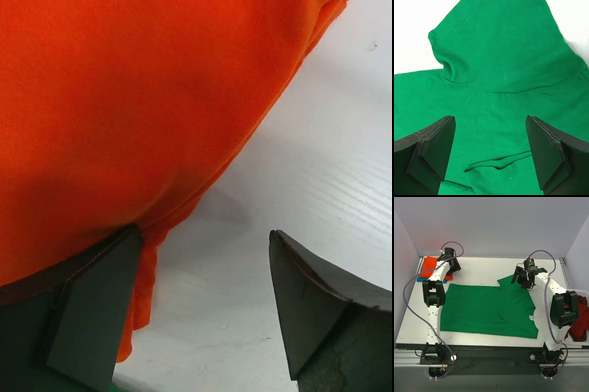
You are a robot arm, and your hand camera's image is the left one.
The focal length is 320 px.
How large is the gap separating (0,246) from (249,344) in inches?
5.32

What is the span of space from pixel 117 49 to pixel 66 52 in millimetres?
18

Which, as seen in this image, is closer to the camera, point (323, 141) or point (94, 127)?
point (94, 127)

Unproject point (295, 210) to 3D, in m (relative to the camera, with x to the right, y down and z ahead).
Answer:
(0.050, 0.007, 0.160)

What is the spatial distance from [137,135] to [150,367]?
0.430ft

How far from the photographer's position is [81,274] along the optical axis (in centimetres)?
9.1

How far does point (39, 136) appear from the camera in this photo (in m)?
0.120

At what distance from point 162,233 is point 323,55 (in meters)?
0.109

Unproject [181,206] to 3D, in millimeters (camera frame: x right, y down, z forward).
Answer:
(-6, 5, 145)

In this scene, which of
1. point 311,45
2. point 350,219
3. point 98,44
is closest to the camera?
point 98,44

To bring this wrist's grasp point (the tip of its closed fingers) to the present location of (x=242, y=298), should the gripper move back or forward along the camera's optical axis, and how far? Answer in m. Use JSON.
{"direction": "forward", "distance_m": 0.023}

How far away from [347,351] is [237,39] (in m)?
0.109

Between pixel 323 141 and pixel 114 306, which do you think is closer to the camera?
pixel 114 306

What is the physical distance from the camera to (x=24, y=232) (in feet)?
0.416

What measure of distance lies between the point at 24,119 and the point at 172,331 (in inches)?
4.94

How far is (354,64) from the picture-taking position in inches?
5.65

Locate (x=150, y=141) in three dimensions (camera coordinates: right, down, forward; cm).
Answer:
(-1.7, -2.1, 12.6)

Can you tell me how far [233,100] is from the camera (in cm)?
12.6

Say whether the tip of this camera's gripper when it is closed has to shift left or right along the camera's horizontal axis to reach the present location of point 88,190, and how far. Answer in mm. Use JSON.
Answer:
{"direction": "left", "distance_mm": 44}

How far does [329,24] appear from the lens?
137mm

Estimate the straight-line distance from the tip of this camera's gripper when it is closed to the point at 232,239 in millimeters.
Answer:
20

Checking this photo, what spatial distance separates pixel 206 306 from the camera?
17.1 centimetres

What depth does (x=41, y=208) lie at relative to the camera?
0.125 meters

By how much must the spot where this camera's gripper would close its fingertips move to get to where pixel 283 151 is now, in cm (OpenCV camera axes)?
(3.8, -4.0, 0.3)

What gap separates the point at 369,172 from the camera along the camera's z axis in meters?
0.157

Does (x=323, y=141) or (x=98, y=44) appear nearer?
(x=98, y=44)

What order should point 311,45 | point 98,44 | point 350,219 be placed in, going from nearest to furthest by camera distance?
point 98,44 < point 311,45 < point 350,219
